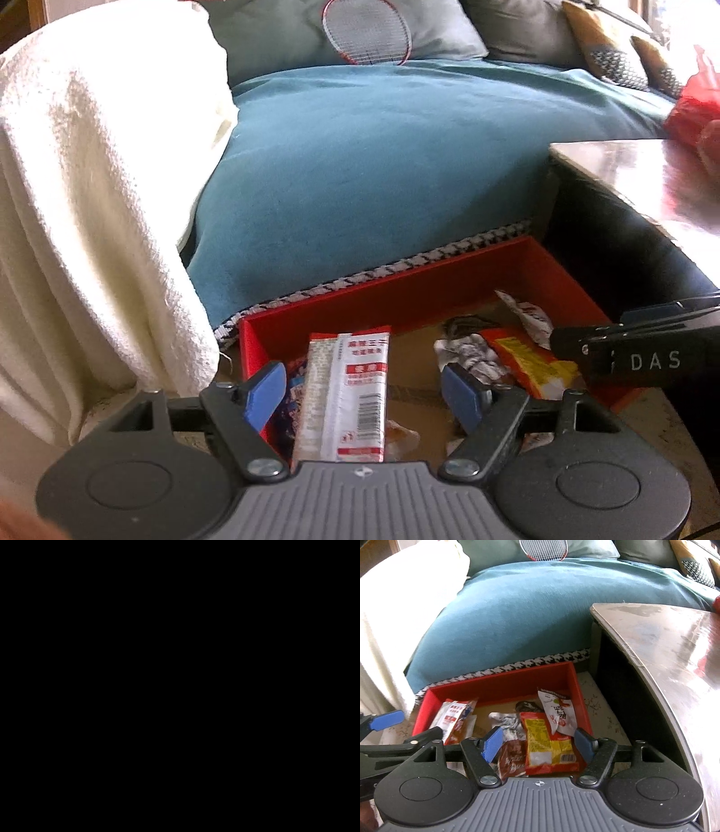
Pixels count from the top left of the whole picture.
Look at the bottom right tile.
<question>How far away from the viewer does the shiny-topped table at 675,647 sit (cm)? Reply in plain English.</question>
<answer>The depth of the shiny-topped table at 675,647 is 15.4 cm.</answer>
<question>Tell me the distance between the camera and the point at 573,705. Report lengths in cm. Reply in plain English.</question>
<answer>Measured from the camera, the point at 573,705 is 27.5 cm away.</answer>
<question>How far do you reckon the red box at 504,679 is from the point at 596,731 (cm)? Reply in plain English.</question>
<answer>The direct distance between the red box at 504,679 and the point at 596,731 works out to 17.4 cm.</answer>
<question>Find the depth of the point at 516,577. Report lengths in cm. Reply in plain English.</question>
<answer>The distance from the camera to the point at 516,577 is 38.2 cm.</answer>
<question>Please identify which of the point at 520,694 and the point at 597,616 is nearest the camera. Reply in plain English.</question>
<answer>From the camera's viewpoint, the closer of the point at 520,694 and the point at 597,616 is the point at 597,616.</answer>
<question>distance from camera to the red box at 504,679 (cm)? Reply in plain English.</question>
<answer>The red box at 504,679 is at a depth of 27.8 cm.</answer>
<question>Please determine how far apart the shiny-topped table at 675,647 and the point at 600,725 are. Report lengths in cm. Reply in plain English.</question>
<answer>Between the shiny-topped table at 675,647 and the point at 600,725, the distance is 16.7 cm.</answer>
